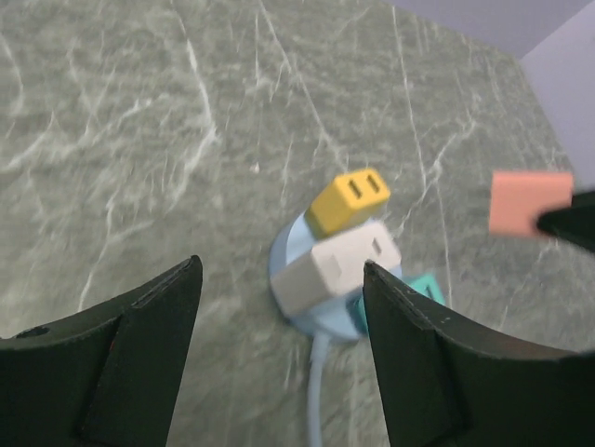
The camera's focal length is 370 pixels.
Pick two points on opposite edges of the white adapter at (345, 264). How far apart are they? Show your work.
Actual span ≈ 7.8 cm
Edge pixels: (274, 294), (394, 244)
Span in pixels = sqrt((394 - 274)^2 + (294 - 244)^2) = 130 px
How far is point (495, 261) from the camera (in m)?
0.398
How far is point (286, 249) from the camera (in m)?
0.242
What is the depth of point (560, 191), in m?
0.206
